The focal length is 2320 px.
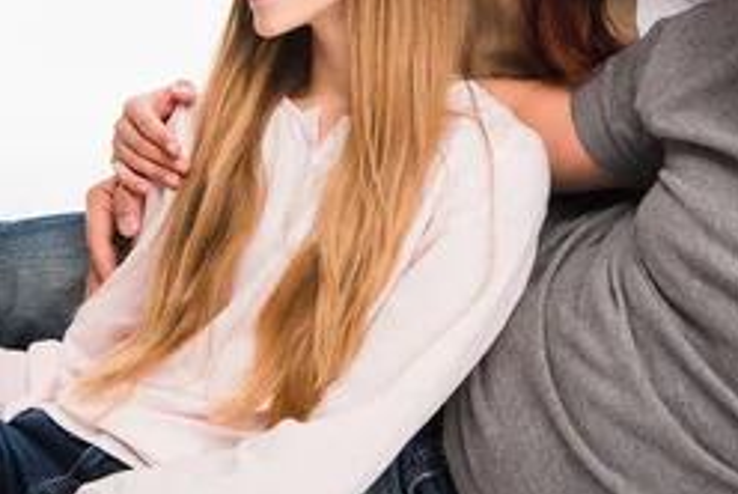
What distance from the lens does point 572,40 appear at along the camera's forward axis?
3.07 metres

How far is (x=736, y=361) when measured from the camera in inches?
100

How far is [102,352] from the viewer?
115 inches

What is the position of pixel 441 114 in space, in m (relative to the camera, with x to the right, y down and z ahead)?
(0.09, -0.16, 2.75)

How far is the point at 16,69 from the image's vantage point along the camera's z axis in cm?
509

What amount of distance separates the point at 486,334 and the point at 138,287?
0.49m

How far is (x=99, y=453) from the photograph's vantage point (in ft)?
8.81

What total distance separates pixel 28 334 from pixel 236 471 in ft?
2.84

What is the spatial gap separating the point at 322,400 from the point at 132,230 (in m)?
0.52

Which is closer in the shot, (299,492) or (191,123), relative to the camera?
(299,492)

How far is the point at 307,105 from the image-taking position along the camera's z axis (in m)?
2.88

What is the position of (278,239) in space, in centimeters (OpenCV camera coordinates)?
(-11, -1, 279)

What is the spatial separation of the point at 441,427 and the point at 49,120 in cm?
228

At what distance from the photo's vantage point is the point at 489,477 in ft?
8.93

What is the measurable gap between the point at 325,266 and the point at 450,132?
0.77 ft

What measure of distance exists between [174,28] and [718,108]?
2.54 m

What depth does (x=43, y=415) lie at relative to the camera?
2769 mm

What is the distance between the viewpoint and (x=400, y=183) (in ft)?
8.77

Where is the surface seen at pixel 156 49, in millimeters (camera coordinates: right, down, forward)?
(-470, -436, 5096)
